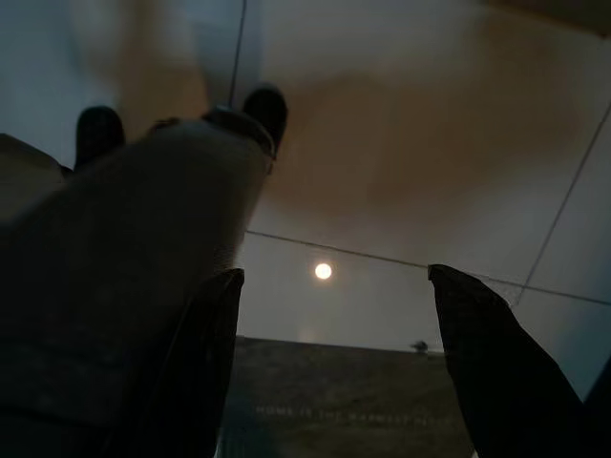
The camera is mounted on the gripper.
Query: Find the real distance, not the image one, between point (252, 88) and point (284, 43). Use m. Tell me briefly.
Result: The actual distance between point (252, 88) and point (284, 43) is close to 0.075 m.
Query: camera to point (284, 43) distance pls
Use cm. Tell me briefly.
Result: Point (284, 43) is at a depth of 53.3 cm.
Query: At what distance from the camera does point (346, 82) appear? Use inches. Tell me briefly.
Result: From the viewpoint of this photo, point (346, 82) is 21.7 in away.
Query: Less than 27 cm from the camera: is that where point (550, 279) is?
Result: no
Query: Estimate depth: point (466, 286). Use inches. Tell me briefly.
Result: The depth of point (466, 286) is 3.6 in.
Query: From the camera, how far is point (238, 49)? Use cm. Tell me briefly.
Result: From the lens, point (238, 49) is about 53.5 cm away.
